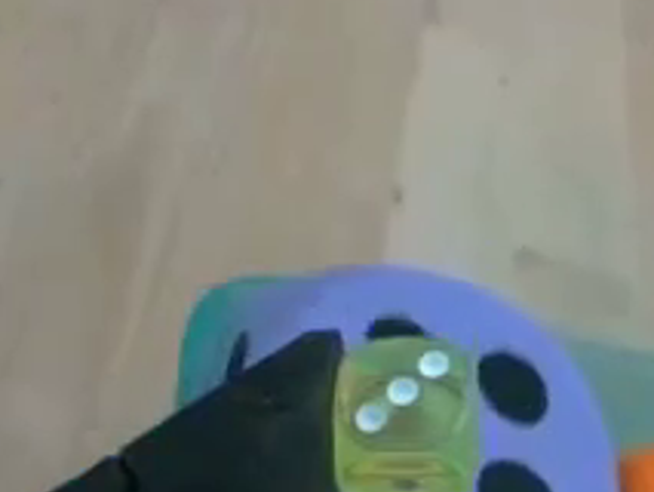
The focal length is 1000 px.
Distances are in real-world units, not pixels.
> Length of the straight line joining the spot at 311,112 and the spot at 323,468?
0.266 m.
> Estimate the camera's range to the spot at 471,293.
0.215 m.
> From where this photo was taken, how far away is the spot at 4,345?
0.276 m.
